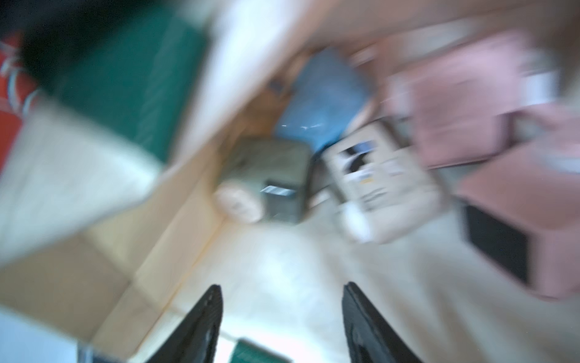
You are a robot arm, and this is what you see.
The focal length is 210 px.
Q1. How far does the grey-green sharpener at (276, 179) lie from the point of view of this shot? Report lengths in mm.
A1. 170

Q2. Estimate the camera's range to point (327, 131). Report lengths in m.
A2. 0.179

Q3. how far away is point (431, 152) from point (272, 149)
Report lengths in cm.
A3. 12.5

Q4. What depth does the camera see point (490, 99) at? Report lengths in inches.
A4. 5.4

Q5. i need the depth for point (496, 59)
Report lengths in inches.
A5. 5.3

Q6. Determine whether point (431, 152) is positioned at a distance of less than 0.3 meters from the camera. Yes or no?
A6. yes

